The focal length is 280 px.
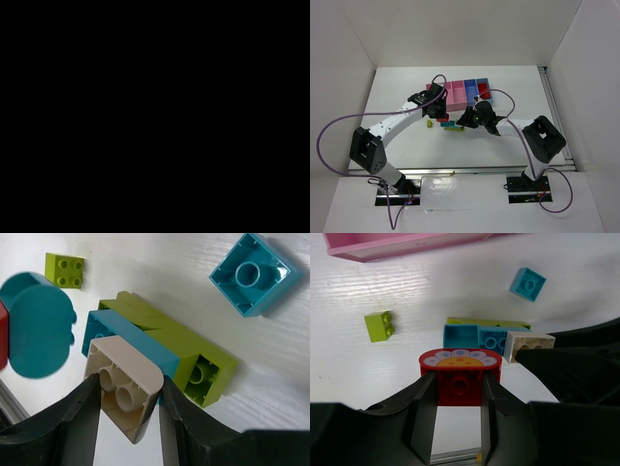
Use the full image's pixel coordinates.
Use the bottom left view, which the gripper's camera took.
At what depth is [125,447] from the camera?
26.2 centimetres

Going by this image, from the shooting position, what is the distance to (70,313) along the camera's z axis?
169 mm

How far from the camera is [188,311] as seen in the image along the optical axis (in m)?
0.194

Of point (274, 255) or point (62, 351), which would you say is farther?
point (62, 351)

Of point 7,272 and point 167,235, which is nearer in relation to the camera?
point 167,235

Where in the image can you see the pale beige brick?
(124, 387)

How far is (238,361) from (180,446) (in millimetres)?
115

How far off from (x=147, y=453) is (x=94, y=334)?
0.125 metres

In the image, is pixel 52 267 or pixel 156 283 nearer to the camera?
pixel 156 283

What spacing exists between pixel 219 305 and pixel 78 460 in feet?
0.416

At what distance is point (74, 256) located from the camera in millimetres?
265

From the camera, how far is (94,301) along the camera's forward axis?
0.878ft

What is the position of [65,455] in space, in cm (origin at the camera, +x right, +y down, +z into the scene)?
(-2.6, 3.1, 7.8)

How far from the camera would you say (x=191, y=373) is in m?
0.175

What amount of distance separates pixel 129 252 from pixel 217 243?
0.268 feet

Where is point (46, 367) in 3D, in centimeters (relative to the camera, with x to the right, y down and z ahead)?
(-6.9, 1.1, 17.2)

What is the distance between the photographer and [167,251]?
0.200 m

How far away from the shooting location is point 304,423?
15.3 cm
